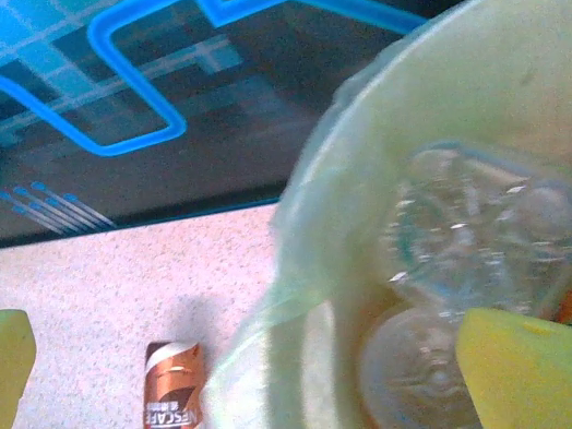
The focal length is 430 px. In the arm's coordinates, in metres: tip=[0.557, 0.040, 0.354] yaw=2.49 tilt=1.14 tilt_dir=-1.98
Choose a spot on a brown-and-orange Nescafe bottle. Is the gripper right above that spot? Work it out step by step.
Brown-and-orange Nescafe bottle: at (176, 377)
Where the gripper would land: (342, 381)
Gap right in the image ≈ -0.219 m
Gap up in the image ≈ 0.050 m
Image right, in the arm's axes = (cos(yaw), sin(yaw)) = (cos(2.49), sin(2.49)) = (-0.795, 0.606)
Image up, in the arm's axes = (-sin(yaw), cos(yaw)) = (-0.606, -0.795)
Move = gap right * image right + gap up * image up = -0.219 * (-0.795, 0.606) + 0.050 * (-0.606, -0.795) = (0.144, -0.172) m
New position = tip + move = (0.557, 0.040) + (0.144, -0.172) = (0.701, -0.132) m
Distance to move = sqrt(0.144^2 + (-0.172)^2) = 0.224 m
Lined up (within 0.02 m)? 0.224 >= 0.02, so no
